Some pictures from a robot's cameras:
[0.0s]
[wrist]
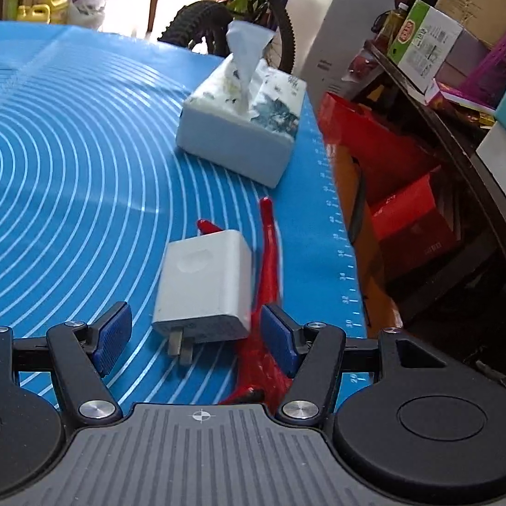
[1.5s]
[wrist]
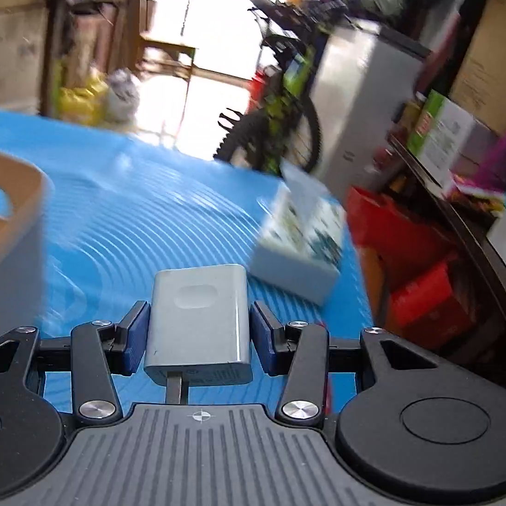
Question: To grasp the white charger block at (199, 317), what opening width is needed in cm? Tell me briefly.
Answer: Close to 3.5 cm.

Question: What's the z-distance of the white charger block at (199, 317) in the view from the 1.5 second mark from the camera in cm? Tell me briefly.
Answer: About 11.8 cm from the camera.

